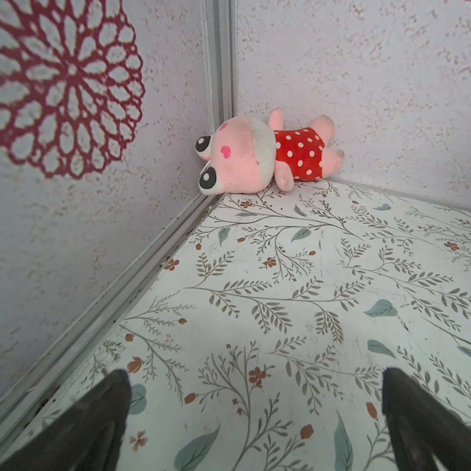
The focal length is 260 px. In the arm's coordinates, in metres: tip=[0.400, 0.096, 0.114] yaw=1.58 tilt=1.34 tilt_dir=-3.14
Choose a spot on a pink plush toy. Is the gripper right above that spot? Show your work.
Pink plush toy: pixel (251, 152)
Spot straight below the gripper: (256, 465)
Gap right in the picture ≈ -0.004 m
Gap up in the picture ≈ 0.283 m
Picture right, in the arm's axes = (cos(yaw), sin(yaw)) = (cos(1.58), sin(1.58)) = (-0.009, 1.000)
Picture up, in the arm's axes = (-sin(yaw), cos(yaw)) = (-1.000, -0.009)
Move = gap right × picture right + gap up × picture up = -0.004 × (-0.009, 1.000) + 0.283 × (-1.000, -0.009) = (-0.283, -0.007) m
New position = tip + move = (0.400, 0.096) + (-0.283, -0.007) = (0.117, 0.089) m
Distance to move = √((-0.283)² + (-0.007)²) = 0.283 m
Lined up (within 0.02 m)? 0.283 ≥ 0.02, so no
